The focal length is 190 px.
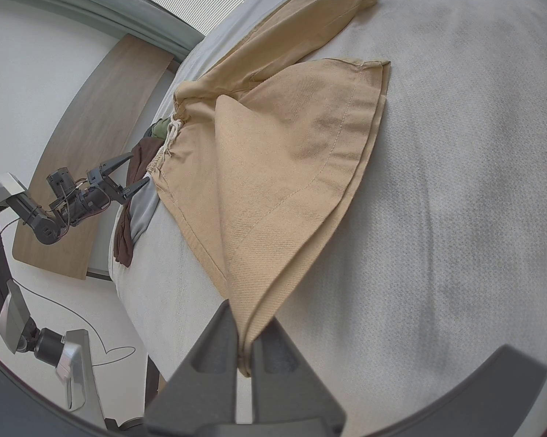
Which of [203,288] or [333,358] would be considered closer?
[333,358]

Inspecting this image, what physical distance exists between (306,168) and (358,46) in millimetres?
145

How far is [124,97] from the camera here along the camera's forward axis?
0.73 metres

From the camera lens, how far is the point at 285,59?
18.5 cm

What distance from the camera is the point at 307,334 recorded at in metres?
0.12

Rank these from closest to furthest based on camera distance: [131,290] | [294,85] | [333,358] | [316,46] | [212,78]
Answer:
[333,358] < [294,85] < [316,46] < [212,78] < [131,290]

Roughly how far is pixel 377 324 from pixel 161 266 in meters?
0.32

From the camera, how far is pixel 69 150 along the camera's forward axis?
1.787 feet

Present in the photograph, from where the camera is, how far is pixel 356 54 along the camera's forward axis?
135 mm

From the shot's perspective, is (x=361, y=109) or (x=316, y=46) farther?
(x=316, y=46)

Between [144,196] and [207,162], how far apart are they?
10.73 inches

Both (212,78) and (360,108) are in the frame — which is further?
(212,78)

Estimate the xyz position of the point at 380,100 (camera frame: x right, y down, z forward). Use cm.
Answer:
(8.0, -8.2, 11.4)

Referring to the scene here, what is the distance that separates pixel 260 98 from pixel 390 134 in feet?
0.39

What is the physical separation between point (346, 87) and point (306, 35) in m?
0.13

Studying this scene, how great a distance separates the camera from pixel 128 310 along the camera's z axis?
37.4 centimetres

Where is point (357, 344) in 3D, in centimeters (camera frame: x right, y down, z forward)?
(4.9, 7.2, 9.6)

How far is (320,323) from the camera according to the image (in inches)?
4.48

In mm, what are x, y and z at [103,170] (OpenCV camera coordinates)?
(-338, -90, 278)

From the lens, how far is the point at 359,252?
0.11 meters

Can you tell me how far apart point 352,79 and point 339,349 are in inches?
7.18

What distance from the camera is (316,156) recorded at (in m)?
0.12

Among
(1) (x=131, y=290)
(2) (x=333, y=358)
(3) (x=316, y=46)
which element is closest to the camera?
(2) (x=333, y=358)
